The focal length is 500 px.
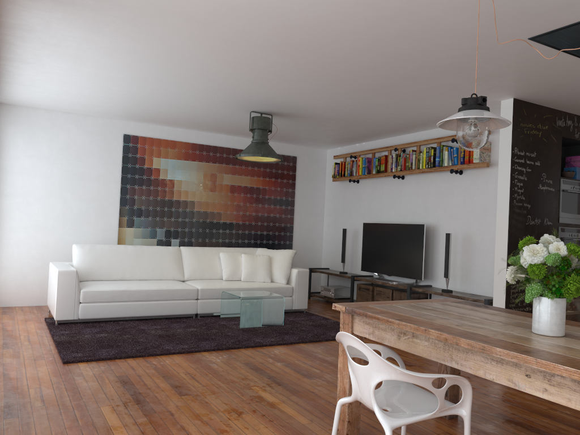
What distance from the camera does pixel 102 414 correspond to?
116 inches

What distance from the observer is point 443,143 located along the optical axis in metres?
6.32

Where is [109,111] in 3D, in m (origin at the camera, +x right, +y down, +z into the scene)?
(-2.30, -1.34, 6.38)

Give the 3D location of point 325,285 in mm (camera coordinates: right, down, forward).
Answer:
(603, 1134, 8419)

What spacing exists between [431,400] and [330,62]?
109 inches

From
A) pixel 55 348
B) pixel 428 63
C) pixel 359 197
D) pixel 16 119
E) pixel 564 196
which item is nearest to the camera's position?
pixel 428 63

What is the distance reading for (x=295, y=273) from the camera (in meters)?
6.65

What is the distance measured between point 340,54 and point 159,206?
412cm

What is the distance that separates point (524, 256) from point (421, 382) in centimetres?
73

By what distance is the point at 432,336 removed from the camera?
7.18 ft

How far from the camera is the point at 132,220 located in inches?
274

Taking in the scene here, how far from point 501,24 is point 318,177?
5407 millimetres

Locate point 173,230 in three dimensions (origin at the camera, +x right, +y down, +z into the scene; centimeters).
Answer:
(-169, 19, 725)

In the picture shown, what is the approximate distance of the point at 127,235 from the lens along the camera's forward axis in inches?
273

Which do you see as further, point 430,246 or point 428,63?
point 430,246

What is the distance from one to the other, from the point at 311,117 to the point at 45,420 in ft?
14.4

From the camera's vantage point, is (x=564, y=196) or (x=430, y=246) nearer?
(x=564, y=196)

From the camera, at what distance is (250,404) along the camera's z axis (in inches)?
127

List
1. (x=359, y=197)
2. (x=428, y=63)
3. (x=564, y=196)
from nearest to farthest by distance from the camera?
(x=428, y=63), (x=564, y=196), (x=359, y=197)

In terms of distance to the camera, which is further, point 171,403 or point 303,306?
point 303,306

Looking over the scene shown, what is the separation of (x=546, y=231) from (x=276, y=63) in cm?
324

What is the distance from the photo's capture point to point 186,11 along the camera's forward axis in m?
3.22

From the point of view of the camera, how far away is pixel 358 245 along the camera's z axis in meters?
7.71
